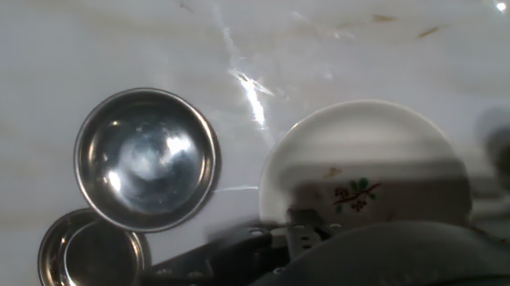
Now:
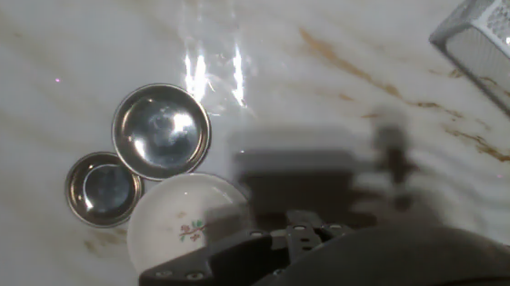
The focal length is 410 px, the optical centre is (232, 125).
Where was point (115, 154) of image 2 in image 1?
[91, 210]
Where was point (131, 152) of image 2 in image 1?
[111, 201]
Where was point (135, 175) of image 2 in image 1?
[128, 232]
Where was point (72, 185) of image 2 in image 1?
[49, 272]
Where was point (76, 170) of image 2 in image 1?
[48, 248]
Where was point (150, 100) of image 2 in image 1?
[115, 122]
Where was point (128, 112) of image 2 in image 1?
[92, 145]
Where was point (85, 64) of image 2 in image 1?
[18, 102]
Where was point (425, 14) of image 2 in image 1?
out of view
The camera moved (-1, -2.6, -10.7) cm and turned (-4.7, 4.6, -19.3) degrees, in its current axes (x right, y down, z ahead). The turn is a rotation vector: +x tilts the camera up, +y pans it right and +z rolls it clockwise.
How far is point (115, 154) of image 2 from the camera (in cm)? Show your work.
In image 1: (91, 210)
Lens distortion: small
Corrected for the turn = (91, 210) rotated by (4.7, -4.6, 19.3) degrees = (40, 120)
Disparity in x = 40 - 115 = -75 px
Pixels from centre = 40 - 232 = -192 px
Depth = (focal length * move right - pixels from centre * move ahead) / disparity = (410 * (-1) - (-192) * (-10.7)) / (-75) = (-410 - 2054.4) / (-75) = -2464.4 / (-75) = 32.9 cm
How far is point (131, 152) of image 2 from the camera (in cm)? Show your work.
In image 1: (111, 201)
Lens distortion: small
Corrected for the turn = (111, 201) rotated by (4.7, -4.6, 19.3) degrees = (63, 118)
Disparity in x = 63 - 131 = -68 px
Pixels from centre = 63 - 232 = -169 px
Depth = (focal length * move right - pixels from centre * move ahead) / disparity = (410 * (-1) - (-169) * (-10.7)) / (-68) = (-410 - 1808.3) / (-68) = -2218.3 / (-68) = 32.6 cm
